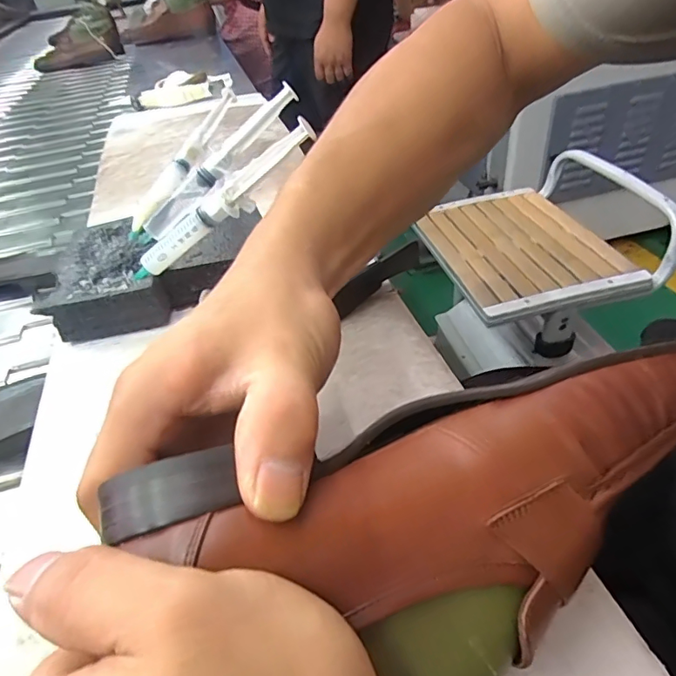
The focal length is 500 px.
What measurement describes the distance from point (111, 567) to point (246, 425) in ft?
0.168

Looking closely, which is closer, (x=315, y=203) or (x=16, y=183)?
(x=315, y=203)

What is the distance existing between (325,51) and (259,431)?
1.212 meters

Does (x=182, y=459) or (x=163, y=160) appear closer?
(x=182, y=459)

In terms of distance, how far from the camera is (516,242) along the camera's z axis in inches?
36.17

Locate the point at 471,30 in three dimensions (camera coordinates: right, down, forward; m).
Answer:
(0.080, -0.184, 0.298)

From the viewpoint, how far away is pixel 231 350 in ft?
0.608

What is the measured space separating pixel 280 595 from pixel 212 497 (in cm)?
3.8

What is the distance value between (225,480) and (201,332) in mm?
57

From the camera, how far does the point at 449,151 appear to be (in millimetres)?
300

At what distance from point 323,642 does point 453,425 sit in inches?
3.49

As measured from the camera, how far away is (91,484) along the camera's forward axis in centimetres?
18.3

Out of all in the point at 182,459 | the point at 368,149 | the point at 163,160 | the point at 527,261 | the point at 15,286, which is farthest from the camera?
the point at 527,261

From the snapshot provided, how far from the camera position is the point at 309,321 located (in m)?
0.197

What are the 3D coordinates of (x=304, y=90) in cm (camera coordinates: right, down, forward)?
(-9.3, -69.0, 139.3)

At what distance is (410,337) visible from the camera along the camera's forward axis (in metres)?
0.332

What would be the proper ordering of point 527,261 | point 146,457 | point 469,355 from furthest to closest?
1. point 469,355
2. point 527,261
3. point 146,457

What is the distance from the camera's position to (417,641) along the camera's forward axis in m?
0.155

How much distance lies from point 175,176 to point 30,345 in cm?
20.5

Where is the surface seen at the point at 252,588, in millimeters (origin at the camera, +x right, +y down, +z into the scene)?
(-22, 65, 129)

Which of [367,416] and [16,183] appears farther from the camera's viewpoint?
[16,183]

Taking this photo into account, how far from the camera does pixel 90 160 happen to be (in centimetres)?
85.4

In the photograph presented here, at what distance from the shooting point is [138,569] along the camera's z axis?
12.8cm
